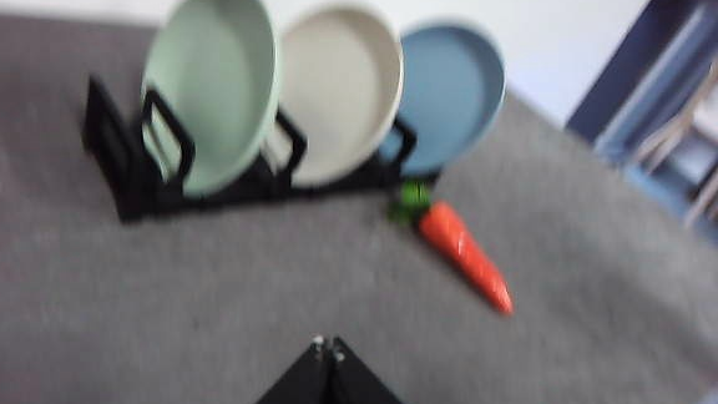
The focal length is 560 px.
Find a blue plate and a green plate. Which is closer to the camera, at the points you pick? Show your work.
Blue plate: pixel (451, 92), depth ≈ 68.5 cm
Green plate: pixel (212, 81), depth ≈ 54.7 cm
Comparison: 54.7 < 68.5
Answer: green plate
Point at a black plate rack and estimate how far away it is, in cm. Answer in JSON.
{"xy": [125, 155], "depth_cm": 50.8}
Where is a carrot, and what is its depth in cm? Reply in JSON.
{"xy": [464, 253], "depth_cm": 59.2}
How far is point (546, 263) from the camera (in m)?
0.68
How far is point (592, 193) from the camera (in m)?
0.87
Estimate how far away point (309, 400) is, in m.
0.10
